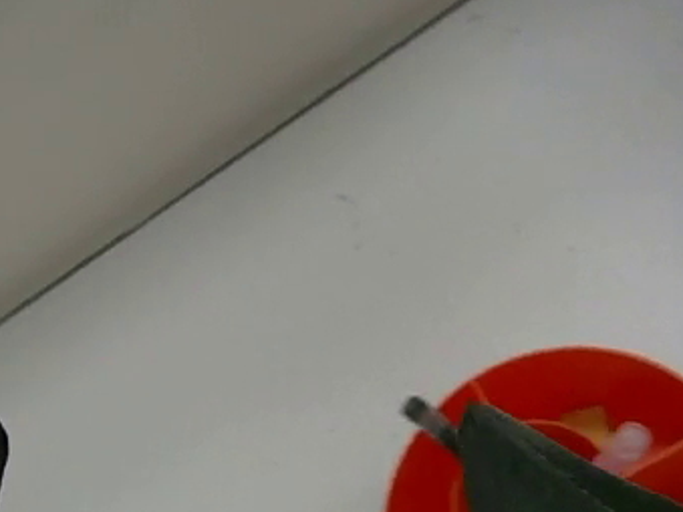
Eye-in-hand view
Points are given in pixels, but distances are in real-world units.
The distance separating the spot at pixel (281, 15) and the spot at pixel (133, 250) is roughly 24.6 centimetres.
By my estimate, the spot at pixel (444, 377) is 48.6 centimetres from the camera.
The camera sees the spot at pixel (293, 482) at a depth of 49.7 centimetres.
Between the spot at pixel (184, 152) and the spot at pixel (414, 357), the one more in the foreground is the spot at pixel (414, 357).
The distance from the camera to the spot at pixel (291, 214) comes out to 63.7 centimetres.
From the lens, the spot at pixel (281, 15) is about 65.2 centimetres away.
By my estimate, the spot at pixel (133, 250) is 72.4 centimetres from the camera.
